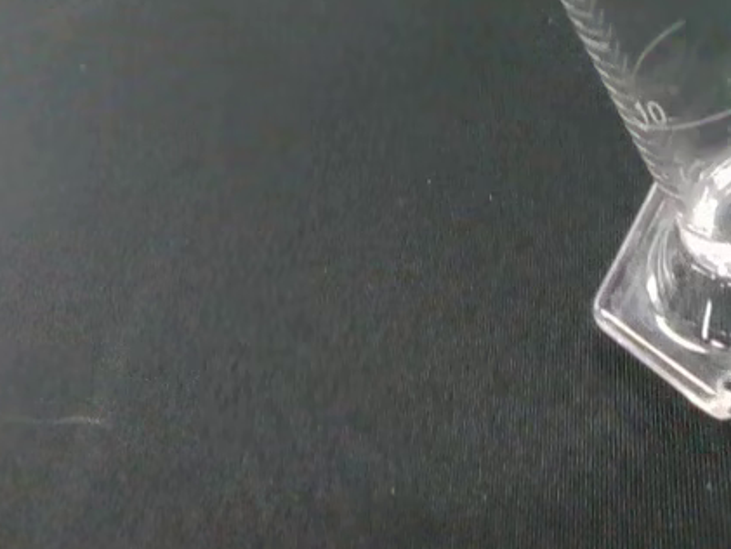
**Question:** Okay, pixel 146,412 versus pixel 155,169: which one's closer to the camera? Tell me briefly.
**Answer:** Pixel 146,412 sits closer.

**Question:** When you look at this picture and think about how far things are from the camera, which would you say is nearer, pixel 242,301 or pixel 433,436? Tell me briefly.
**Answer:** Pretty sure it's pixel 433,436.

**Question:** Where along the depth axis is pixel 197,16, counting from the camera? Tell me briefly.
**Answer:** The camera is 0.394m from pixel 197,16.

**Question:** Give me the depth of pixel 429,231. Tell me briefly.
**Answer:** Somewhere near 0.233m.

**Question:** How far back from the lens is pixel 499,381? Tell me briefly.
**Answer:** I'd say 0.192m.

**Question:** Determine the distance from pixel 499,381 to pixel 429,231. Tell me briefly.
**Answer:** Somewhere around 0.051m.

